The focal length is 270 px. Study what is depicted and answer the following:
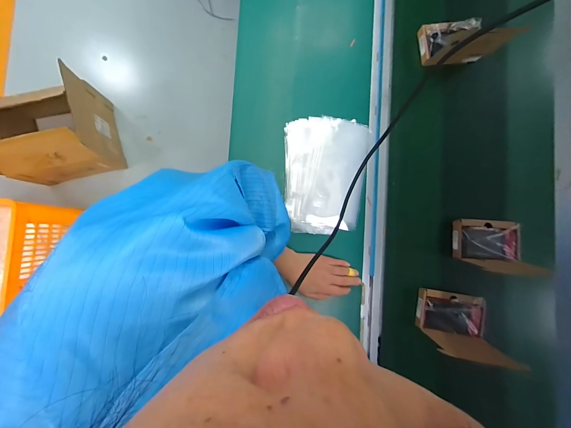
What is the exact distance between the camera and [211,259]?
161 mm

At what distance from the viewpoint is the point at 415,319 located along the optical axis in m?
0.59

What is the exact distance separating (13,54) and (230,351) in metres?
1.98

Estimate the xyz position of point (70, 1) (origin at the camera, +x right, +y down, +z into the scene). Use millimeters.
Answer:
(-1169, -1154, 1479)

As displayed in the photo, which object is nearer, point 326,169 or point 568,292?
point 568,292

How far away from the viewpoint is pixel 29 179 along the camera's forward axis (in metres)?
1.12

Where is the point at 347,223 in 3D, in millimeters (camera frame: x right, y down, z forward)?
(134, 20, 590)

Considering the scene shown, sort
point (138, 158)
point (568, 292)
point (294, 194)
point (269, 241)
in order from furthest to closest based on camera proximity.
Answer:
1. point (138, 158)
2. point (294, 194)
3. point (269, 241)
4. point (568, 292)

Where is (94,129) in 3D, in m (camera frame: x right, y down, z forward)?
(-0.781, -0.346, 1.116)

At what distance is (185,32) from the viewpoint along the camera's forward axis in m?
1.66

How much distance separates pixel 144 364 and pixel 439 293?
599mm

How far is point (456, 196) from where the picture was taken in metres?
0.60

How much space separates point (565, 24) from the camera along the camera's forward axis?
0.24 m

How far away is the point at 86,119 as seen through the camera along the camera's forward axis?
3.487 feet

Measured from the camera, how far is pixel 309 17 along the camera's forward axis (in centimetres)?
62.5

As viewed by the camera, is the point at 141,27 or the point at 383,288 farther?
the point at 141,27

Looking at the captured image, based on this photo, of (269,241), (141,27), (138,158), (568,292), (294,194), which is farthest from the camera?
(141,27)

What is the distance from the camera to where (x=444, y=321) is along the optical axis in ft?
1.87

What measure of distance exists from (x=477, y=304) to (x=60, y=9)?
7.284ft

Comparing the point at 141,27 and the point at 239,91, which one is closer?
the point at 239,91

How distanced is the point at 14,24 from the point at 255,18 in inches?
61.00

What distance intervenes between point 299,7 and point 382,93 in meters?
0.28

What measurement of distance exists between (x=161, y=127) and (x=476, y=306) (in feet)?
4.50
